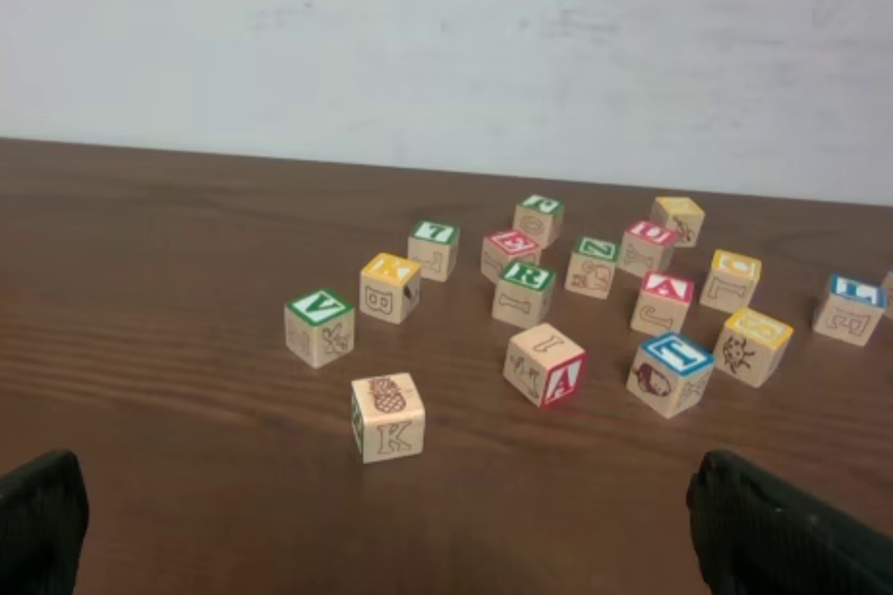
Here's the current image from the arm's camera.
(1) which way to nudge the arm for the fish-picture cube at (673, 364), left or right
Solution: Right.
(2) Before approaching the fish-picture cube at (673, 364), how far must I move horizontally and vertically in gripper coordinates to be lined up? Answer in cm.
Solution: Right: 15.4 centimeters, down: 12.0 centimeters.
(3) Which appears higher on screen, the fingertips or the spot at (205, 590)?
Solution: The fingertips.
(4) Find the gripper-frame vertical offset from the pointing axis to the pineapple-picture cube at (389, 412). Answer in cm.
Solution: Down: 11.9 centimeters.
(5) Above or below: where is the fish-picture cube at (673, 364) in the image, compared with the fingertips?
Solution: Above.
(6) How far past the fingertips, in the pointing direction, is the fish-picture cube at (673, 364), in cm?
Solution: 20.3 centimeters.
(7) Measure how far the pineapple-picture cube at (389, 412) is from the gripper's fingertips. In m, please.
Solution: 0.202 meters.
